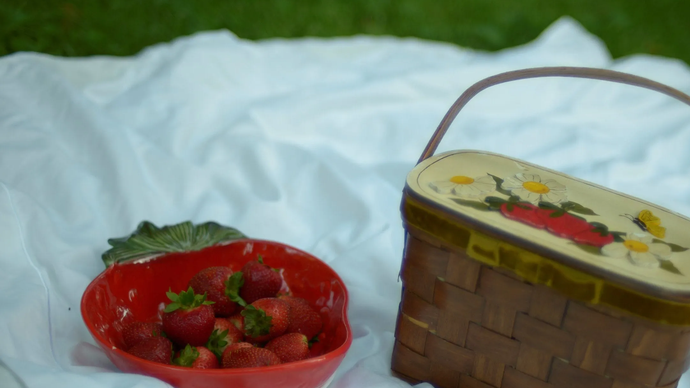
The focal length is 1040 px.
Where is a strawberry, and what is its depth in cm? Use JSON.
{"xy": [248, 357], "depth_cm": 73.2}
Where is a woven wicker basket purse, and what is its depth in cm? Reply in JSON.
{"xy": [555, 292], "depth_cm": 69.6}
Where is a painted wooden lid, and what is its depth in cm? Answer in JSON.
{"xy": [574, 221], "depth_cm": 72.1}
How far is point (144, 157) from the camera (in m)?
0.999
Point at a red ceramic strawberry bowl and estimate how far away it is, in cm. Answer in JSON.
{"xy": [174, 271], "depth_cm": 84.1}
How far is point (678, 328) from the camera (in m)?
0.672
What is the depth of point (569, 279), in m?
0.684
